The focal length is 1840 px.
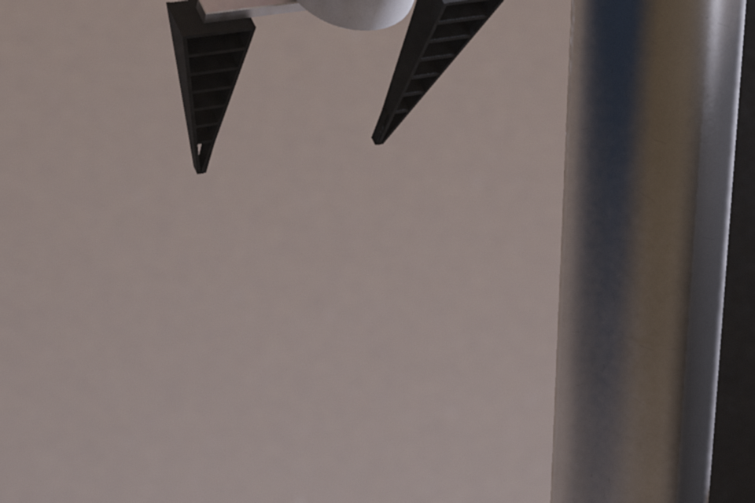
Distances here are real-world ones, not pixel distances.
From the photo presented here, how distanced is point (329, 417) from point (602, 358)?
243.8cm

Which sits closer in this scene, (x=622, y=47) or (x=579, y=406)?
(x=622, y=47)

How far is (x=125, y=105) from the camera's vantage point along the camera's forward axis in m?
4.024

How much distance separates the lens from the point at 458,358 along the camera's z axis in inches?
123.89

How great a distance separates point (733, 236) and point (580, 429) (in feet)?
0.505

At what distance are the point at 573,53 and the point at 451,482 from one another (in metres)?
2.333

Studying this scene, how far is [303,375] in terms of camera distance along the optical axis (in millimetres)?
3071

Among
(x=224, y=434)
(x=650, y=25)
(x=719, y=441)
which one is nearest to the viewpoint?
(x=650, y=25)

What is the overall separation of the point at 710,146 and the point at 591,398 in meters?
0.084

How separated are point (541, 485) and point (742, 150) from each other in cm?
220.4

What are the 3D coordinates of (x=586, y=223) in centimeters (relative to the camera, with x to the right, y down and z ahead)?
(6.0, -0.8, 52.9)

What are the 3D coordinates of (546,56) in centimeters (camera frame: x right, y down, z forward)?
(40.8, -46.8, 442.5)

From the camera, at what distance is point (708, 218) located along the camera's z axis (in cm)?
52.5

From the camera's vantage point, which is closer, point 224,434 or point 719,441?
point 719,441

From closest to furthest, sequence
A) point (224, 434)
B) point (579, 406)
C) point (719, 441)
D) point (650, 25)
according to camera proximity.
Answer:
point (650, 25), point (579, 406), point (719, 441), point (224, 434)

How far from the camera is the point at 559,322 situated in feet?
1.825

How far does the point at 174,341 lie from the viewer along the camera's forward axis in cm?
314.4

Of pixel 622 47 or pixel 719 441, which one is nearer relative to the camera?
pixel 622 47

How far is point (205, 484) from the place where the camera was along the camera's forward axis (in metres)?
2.777

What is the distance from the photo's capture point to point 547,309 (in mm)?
3319

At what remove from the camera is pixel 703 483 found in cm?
56.0

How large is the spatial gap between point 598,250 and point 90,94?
3623 mm

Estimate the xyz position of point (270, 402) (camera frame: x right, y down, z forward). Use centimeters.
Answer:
(-17.4, 24.5, 299.1)
